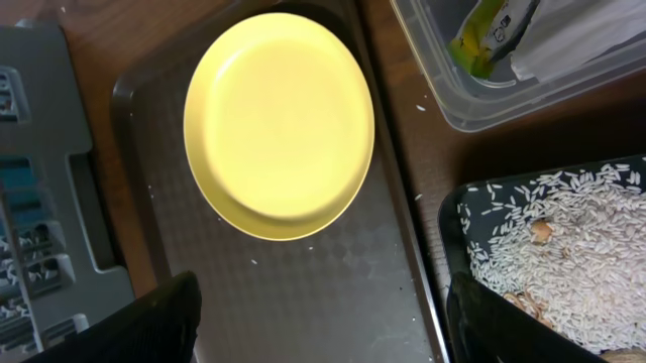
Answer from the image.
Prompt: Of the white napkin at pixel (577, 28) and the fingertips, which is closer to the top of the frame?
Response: The white napkin at pixel (577, 28).

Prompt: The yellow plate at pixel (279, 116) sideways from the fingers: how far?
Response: Left by 3.7 centimeters.

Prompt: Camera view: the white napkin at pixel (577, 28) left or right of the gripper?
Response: Right.

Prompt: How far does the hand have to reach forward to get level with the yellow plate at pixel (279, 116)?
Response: 20.8 centimeters.

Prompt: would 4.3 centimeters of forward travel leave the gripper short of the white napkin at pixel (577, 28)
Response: Yes.

